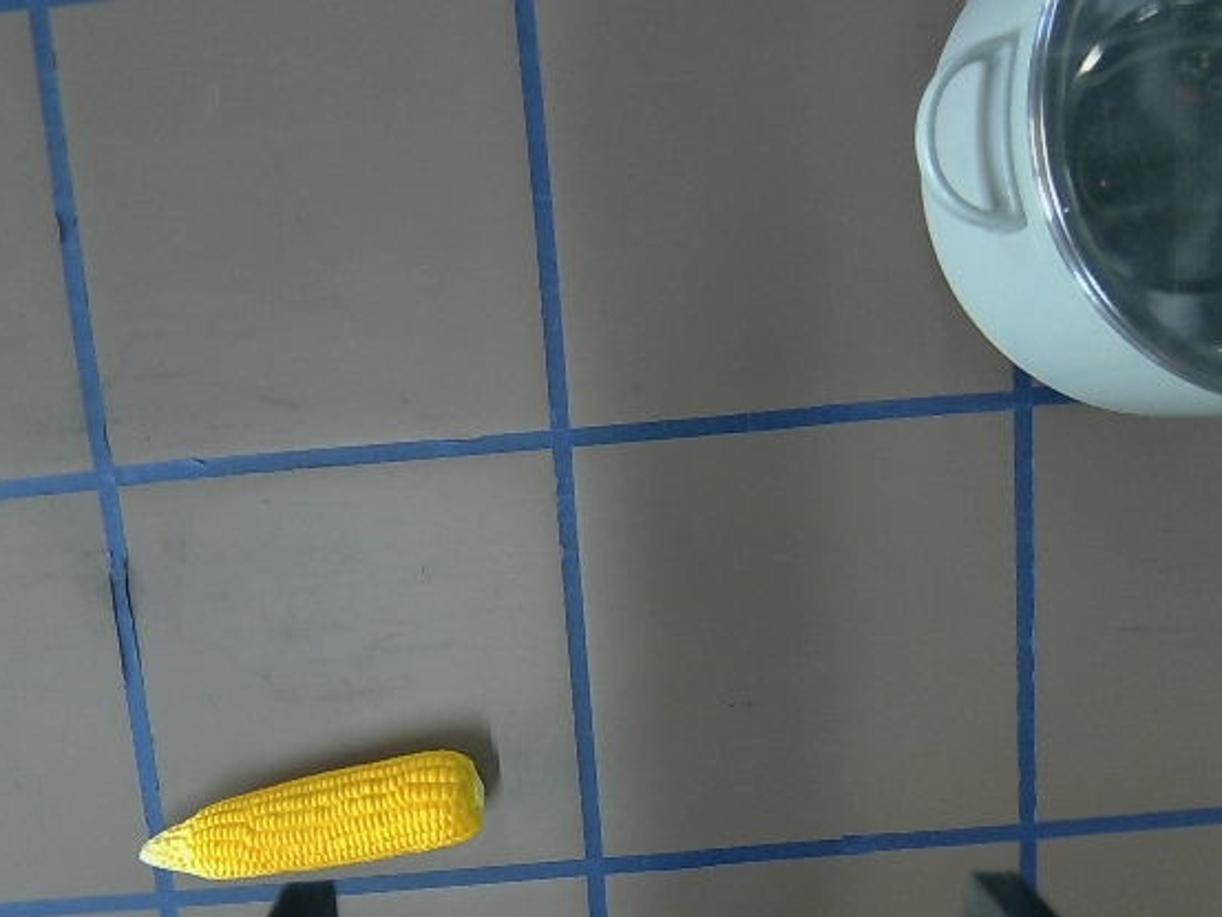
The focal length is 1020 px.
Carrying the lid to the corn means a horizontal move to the left in the frame.
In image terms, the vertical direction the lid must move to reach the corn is down.
